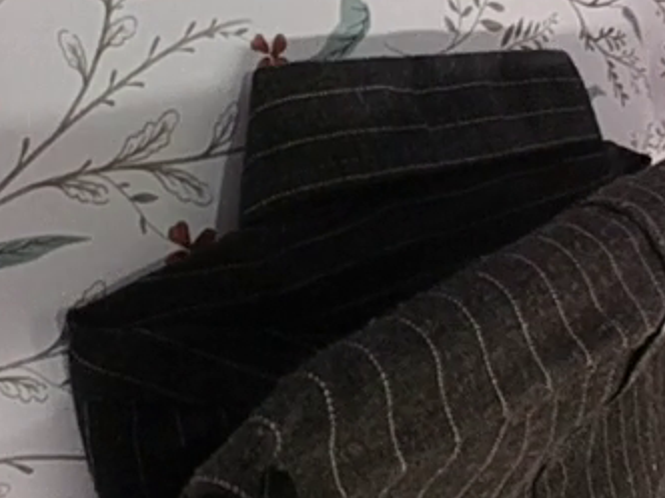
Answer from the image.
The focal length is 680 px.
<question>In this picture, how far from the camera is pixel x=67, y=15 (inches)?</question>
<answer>5 in</answer>
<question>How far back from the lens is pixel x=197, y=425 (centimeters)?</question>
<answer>14 cm</answer>
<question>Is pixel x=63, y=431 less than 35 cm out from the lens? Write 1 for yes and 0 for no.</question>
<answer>1</answer>
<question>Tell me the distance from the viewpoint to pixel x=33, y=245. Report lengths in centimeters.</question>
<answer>14 cm</answer>
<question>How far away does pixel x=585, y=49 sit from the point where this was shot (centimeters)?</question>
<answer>28 cm</answer>
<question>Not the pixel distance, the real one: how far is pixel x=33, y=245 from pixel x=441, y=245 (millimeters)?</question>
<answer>104 mm</answer>
